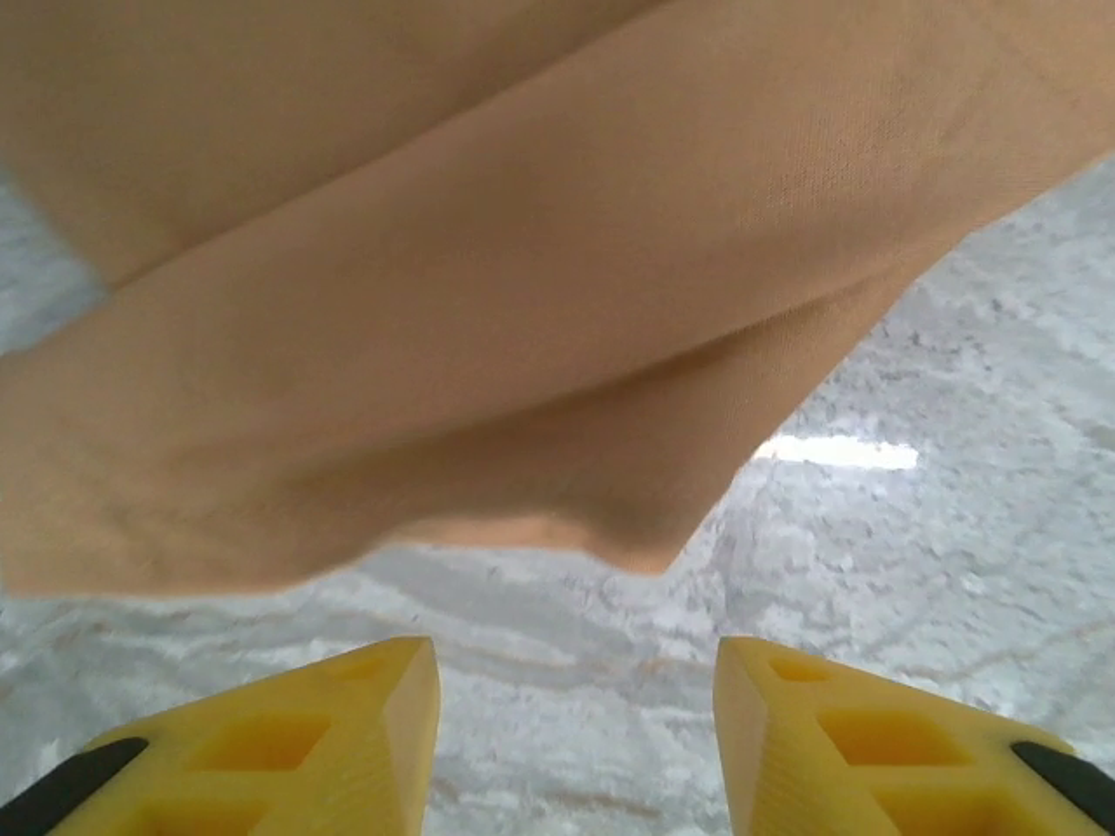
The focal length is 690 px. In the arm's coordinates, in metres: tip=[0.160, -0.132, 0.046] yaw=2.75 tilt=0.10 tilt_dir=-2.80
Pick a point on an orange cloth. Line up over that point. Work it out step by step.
Orange cloth: pixel (525, 314)
Going straight down, the gripper lands at: (561, 545)
Offset right in the picture ≈ -0.006 m
Offset up in the picture ≈ 0.043 m
Picture right, in the arm's axes = (cos(yaw), sin(yaw)) = (cos(2.75), sin(2.75)) = (-0.924, 0.382)
Picture up, in the arm's axes = (-sin(yaw), cos(yaw)) = (-0.382, -0.924)
Move = offset right · picture right + offset up · picture up = -0.006 · (-0.924, 0.382) + 0.043 · (-0.382, -0.924) = (-0.011, -0.042) m
Target = tip + move = (0.160, -0.132) + (-0.011, -0.042) = (0.149, -0.174) m
Length of the move = √((-0.011)² + (-0.042)²) = 0.043 m
Lined up to begin with (within 0.02 m)? 0.043 ≥ 0.02, so no
